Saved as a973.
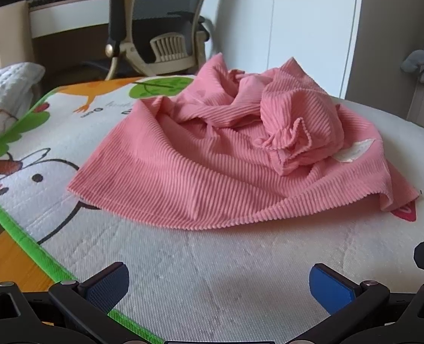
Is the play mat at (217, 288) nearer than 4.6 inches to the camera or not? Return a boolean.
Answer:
false
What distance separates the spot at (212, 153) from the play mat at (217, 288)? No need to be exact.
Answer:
Somewhere around 6 inches.
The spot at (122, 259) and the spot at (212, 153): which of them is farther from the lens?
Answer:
The spot at (212, 153).
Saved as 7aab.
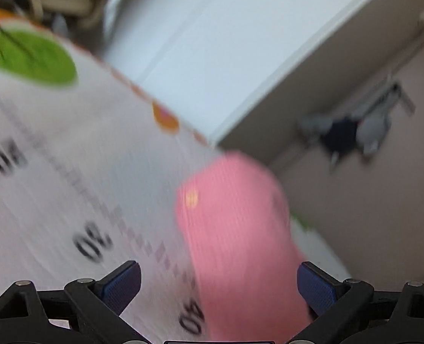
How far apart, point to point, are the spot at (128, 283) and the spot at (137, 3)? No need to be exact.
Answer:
Best guess: 46 inches.
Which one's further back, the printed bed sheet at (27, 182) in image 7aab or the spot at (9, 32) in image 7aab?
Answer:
The farther one is the spot at (9, 32) in image 7aab.
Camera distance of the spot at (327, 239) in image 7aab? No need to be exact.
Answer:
About 44 inches.
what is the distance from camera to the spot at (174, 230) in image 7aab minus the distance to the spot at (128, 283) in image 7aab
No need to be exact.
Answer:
The spot at (174, 230) in image 7aab is farther by 6 inches.
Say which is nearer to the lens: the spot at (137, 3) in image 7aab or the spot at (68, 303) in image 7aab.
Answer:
Looks like the spot at (68, 303) in image 7aab.
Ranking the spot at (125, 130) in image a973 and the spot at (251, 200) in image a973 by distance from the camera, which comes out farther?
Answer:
I'd go with the spot at (125, 130) in image a973.
